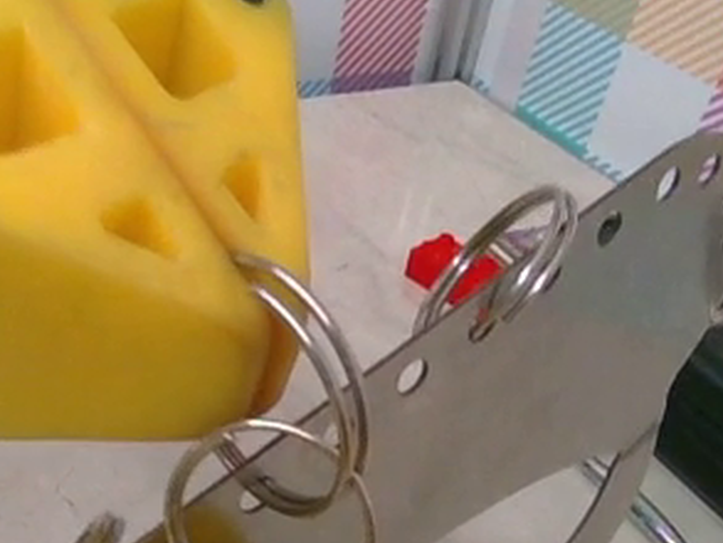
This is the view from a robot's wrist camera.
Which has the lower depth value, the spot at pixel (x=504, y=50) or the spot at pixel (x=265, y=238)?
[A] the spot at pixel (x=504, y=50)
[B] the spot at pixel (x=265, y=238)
B
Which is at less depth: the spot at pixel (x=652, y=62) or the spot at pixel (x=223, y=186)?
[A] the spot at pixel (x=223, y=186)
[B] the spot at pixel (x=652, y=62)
A
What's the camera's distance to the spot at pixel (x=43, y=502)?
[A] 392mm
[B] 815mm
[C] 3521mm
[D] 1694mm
A
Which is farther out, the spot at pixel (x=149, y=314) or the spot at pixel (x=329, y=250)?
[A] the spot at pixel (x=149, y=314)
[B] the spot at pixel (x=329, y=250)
B
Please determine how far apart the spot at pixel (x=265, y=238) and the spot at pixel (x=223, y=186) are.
6mm
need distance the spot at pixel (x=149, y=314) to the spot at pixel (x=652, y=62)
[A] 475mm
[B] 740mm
B
